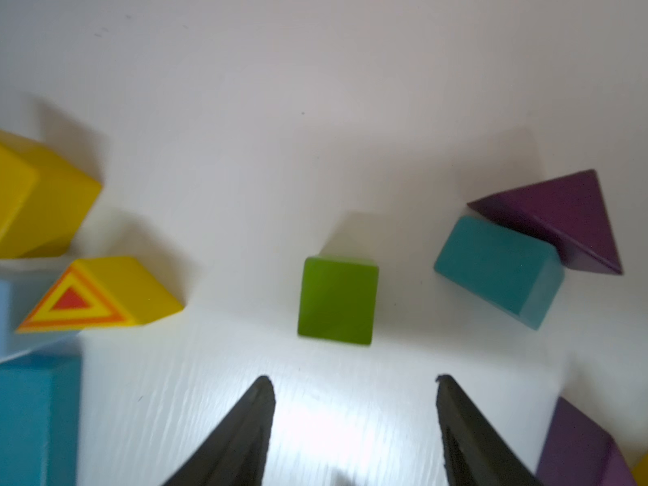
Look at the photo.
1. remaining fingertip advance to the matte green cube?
approximately 0.9 inches
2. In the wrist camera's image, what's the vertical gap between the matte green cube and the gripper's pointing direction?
0.8 inches up
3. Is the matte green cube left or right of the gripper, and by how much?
0.2 inches to the left
